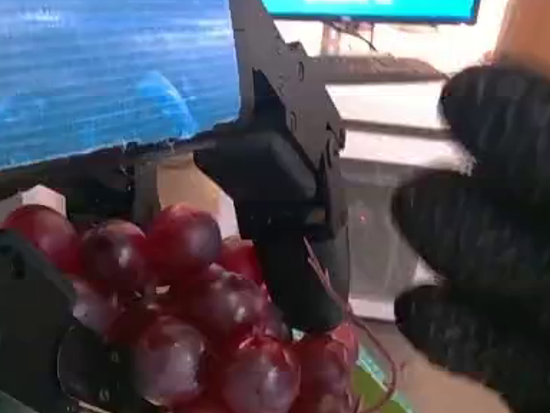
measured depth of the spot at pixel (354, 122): 1.15 m
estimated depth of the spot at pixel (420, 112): 1.12 m
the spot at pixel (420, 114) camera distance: 1.12 m
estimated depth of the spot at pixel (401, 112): 1.12 m
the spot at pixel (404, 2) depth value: 1.24 m
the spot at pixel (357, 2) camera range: 1.24 m
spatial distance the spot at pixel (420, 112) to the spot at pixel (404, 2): 0.28 m
